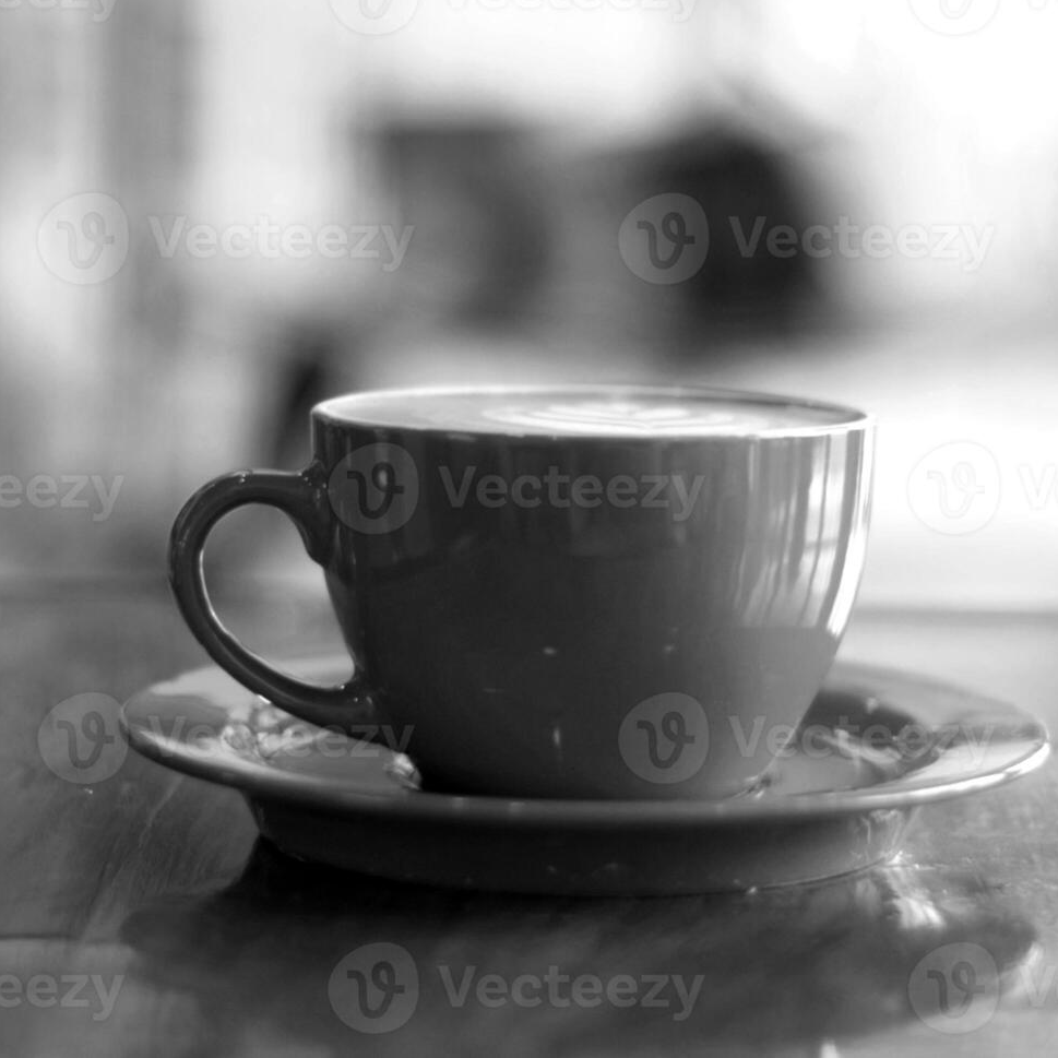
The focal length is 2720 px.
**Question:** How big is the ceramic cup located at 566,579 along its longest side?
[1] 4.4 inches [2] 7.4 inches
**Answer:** [1] 4.4 inches

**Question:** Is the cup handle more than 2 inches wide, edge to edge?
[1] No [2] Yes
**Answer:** [1] No

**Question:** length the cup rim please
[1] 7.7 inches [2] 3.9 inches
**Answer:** [2] 3.9 inches

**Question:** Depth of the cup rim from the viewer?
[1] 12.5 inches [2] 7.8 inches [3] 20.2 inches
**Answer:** [3] 20.2 inches

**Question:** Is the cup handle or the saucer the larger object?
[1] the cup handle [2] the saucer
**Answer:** [2] the saucer

